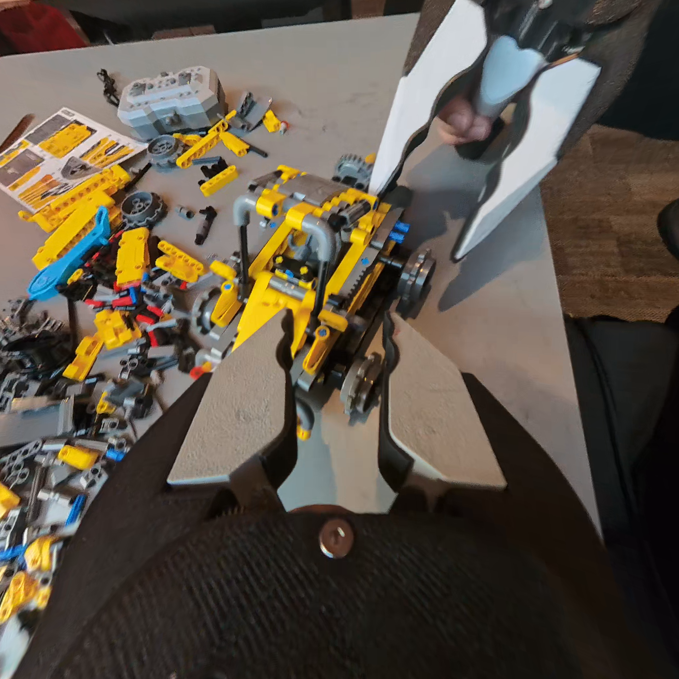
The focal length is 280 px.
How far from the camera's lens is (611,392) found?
0.262 meters

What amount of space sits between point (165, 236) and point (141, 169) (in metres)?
0.103

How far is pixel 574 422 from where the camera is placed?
16.5 centimetres

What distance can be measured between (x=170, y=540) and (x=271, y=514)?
1.9 cm

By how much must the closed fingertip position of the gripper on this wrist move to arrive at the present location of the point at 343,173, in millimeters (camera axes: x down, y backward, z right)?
(-99, -43, 3)

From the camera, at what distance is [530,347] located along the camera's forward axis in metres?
0.184

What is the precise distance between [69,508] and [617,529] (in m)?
0.397

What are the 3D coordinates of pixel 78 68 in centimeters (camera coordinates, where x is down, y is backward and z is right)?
(-38.4, -40.4, -37.0)

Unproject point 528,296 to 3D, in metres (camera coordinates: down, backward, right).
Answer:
(-0.030, -0.198, 0.131)

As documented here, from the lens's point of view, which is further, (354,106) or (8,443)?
(354,106)

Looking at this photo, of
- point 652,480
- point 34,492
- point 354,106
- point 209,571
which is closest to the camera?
point 209,571

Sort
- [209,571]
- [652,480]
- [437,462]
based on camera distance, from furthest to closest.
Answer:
[652,480]
[437,462]
[209,571]

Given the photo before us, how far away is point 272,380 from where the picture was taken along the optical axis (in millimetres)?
89

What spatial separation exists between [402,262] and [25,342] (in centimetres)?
27.2

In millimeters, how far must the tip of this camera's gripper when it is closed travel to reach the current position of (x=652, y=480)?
289

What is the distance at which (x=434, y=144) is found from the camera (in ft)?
0.868

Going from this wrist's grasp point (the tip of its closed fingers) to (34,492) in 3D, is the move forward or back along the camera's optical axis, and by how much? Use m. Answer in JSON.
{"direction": "forward", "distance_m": 0.029}

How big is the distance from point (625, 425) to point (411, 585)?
0.316 m

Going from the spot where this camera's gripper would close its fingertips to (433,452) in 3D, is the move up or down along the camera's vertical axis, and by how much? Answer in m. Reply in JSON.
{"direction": "down", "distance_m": 0.042}

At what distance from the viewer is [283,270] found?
0.515ft

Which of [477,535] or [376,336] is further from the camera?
[376,336]

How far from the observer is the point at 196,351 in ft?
0.684

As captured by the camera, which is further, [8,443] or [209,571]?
[8,443]

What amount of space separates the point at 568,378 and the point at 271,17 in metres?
0.584

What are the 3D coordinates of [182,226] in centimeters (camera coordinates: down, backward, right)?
(-10.5, -26.3, -14.5)

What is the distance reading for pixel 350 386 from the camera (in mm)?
155

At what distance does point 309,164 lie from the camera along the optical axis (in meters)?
0.273
